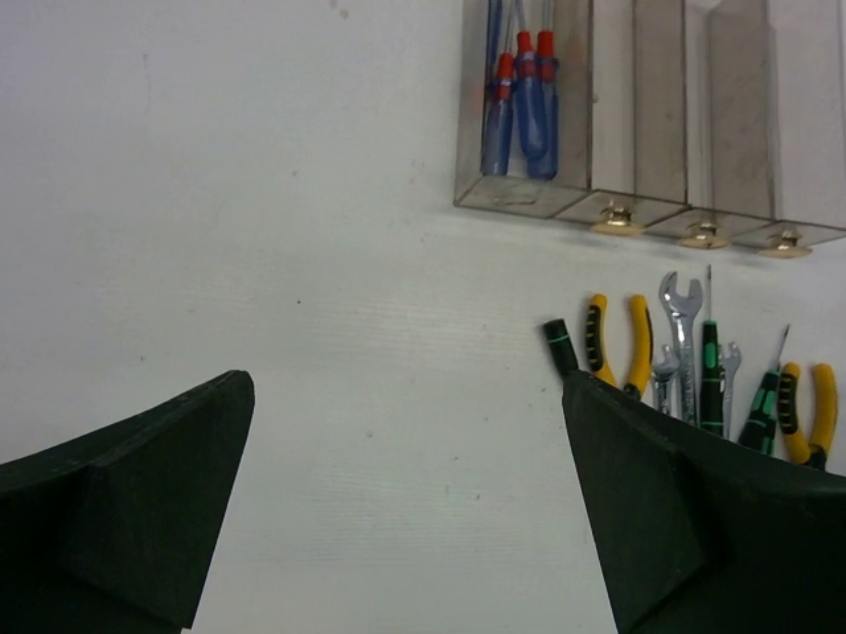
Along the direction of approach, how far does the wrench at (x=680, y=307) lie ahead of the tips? 19cm.
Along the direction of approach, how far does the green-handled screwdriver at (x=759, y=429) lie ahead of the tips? 12cm.
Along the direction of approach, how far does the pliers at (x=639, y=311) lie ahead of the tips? 18cm.
